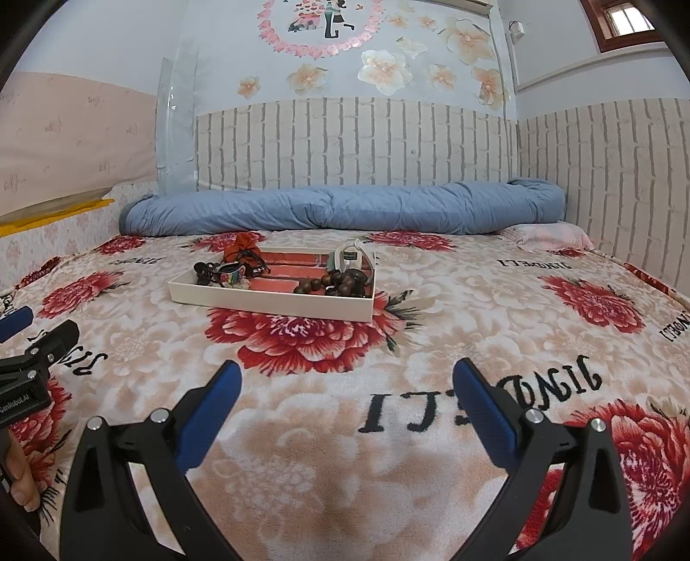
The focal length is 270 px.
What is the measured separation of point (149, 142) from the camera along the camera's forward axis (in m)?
1.017

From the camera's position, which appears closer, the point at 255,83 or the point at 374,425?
the point at 374,425

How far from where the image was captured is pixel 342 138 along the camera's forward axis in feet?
3.941

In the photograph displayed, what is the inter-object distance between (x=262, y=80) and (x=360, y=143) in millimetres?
656

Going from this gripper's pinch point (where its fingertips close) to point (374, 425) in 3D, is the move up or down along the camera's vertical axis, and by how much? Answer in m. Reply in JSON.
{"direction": "down", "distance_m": 0.076}

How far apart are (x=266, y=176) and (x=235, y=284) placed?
105.0 cm

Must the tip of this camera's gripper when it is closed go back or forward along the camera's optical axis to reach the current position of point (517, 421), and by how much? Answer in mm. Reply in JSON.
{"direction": "back", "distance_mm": 67}

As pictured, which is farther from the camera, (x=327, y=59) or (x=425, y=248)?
(x=327, y=59)

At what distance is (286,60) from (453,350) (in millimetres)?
1536

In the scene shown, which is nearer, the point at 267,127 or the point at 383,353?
the point at 383,353

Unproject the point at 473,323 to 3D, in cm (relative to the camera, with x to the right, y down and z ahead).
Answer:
(17.6, 5.5, 33.4)

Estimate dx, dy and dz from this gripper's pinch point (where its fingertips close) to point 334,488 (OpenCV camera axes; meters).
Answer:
(-0.009, 0.094, 0.002)

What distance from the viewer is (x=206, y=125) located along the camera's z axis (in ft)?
3.749

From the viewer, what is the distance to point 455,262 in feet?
1.915

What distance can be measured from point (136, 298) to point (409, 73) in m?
1.507

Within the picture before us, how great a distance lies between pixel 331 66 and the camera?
104.6 centimetres

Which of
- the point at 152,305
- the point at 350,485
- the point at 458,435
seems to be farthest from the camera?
the point at 152,305

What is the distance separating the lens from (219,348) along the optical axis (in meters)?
0.280

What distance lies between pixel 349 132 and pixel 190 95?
0.981m

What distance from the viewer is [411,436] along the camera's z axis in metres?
0.177

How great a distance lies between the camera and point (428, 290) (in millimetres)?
445

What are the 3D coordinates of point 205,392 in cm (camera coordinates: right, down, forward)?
(-5.1, 3.9, 8.1)

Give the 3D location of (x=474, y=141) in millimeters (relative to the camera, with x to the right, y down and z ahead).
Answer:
(698, -769, 1179)

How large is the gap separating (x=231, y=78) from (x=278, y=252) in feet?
4.135

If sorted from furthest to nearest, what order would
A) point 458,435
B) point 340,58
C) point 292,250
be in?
point 340,58
point 292,250
point 458,435

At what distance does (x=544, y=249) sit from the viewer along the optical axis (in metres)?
0.751

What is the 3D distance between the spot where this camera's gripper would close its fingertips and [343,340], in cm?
19.0
